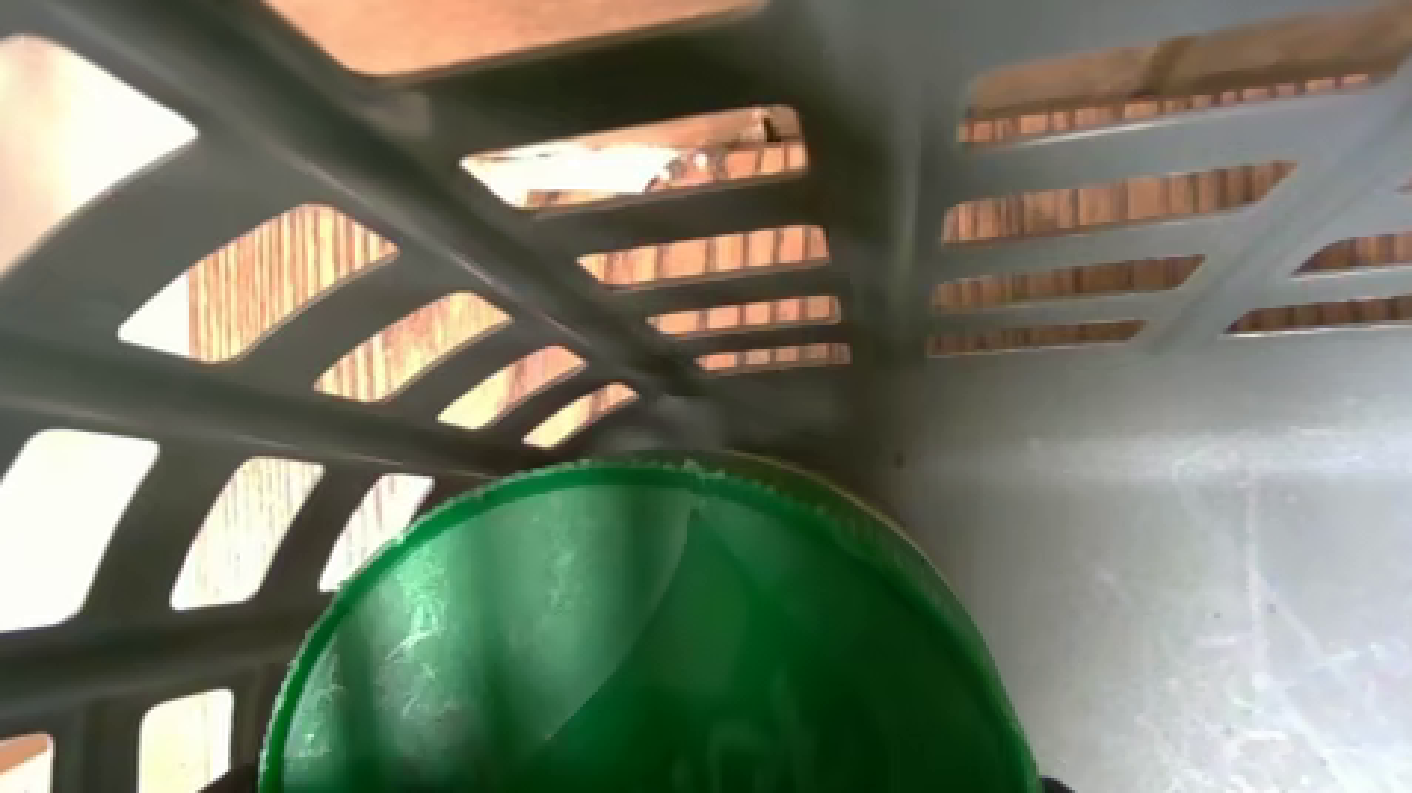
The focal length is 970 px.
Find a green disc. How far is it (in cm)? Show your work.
Location: (655, 753)
Edges: (270, 736), (1022, 736)
Size in the image = 1022 - 270 = 752 px
Actual size ≈ 6.3 cm
Distance from the camera = focal length · actual size / size in the image = 970 · 6.3 / 752 = 8.1 cm
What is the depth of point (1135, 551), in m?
0.162
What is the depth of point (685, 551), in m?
0.080
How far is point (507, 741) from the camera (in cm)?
8.2
